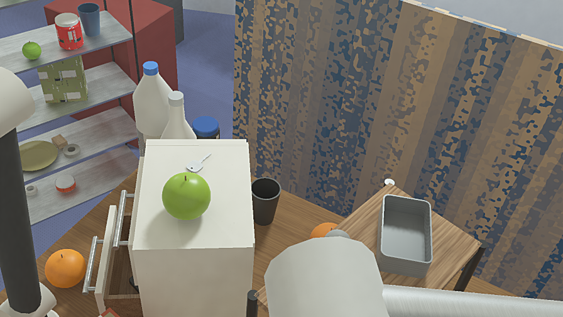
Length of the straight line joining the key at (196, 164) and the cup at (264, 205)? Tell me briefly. Best guess: 26.5 centimeters.
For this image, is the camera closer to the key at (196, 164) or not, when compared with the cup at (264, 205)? yes
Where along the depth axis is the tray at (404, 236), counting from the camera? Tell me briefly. About 89.9 centimeters.
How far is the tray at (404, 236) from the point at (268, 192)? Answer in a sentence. It's about 44.6 centimeters.
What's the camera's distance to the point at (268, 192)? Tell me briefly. Depth: 128.2 centimeters.
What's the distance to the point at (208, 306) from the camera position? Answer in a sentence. I'd estimate 99.1 centimeters.
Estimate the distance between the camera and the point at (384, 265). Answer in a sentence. The depth is 84.0 centimeters.
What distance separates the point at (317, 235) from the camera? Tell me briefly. About 118.8 centimeters.
